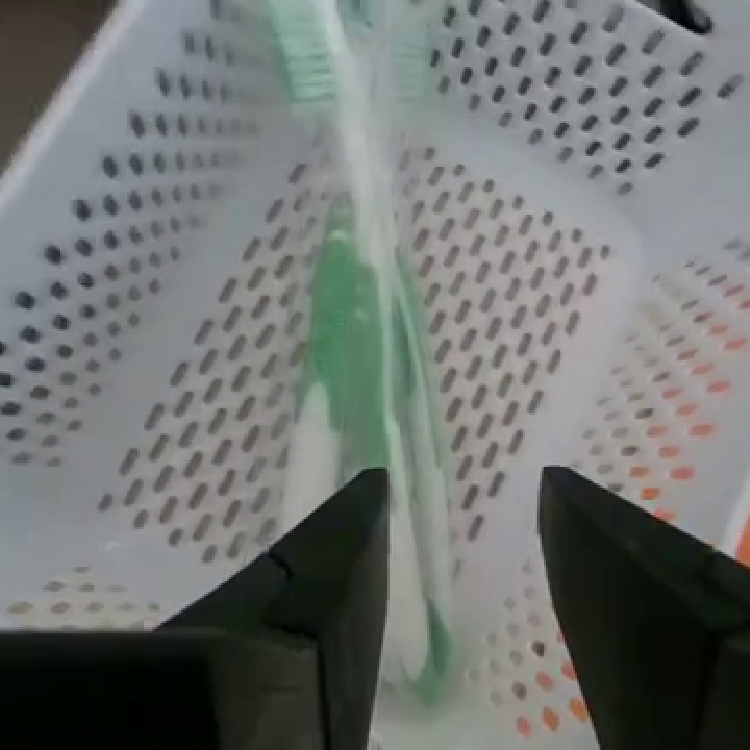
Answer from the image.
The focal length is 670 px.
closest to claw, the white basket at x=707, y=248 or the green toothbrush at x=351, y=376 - the green toothbrush
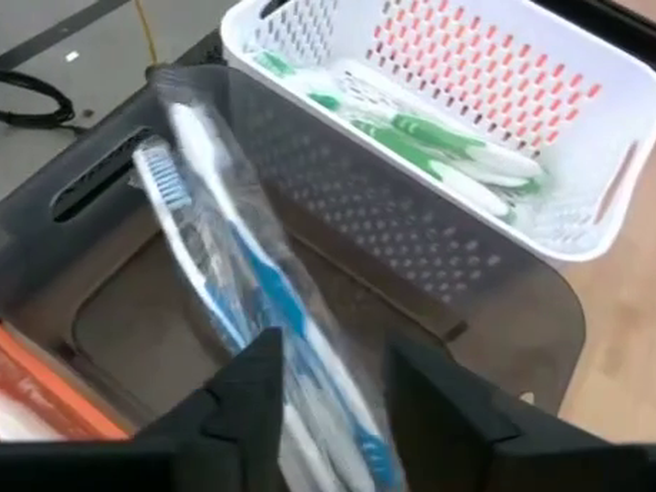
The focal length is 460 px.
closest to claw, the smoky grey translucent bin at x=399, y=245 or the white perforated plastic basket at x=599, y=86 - the smoky grey translucent bin
